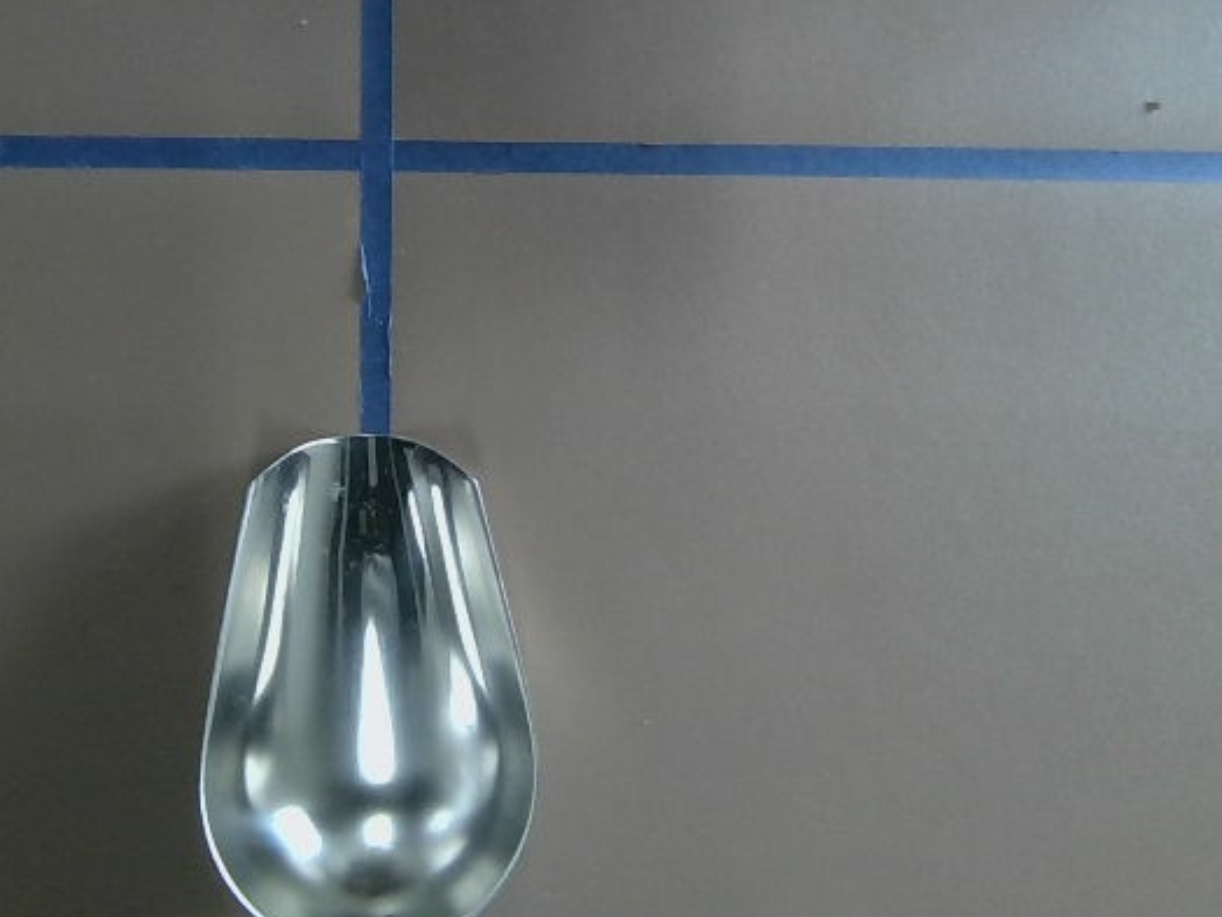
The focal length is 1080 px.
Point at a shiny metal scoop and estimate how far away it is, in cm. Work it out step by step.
Position in the image: (369, 780)
Edge pixels: (216, 676), (527, 721)
Apparent size = sqrt((527 - 216)^2 + (721 - 676)^2) = 314 px
True size: about 9.3 cm
Depth = focal length * true size / apparent size = 1080 * 9.3 / 314 = 32.0 cm
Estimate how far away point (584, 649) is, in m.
0.350
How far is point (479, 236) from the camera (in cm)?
34.3
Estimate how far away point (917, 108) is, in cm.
35.0
